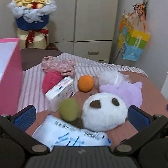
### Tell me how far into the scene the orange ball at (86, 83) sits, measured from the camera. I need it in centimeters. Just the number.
34.7

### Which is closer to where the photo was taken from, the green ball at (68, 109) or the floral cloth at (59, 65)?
green ball

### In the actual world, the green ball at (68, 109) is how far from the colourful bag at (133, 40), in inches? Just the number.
24.8

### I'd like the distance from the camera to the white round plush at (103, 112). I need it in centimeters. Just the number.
23.2

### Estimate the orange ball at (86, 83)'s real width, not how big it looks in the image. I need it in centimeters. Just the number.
4.2

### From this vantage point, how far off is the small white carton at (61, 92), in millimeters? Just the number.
292

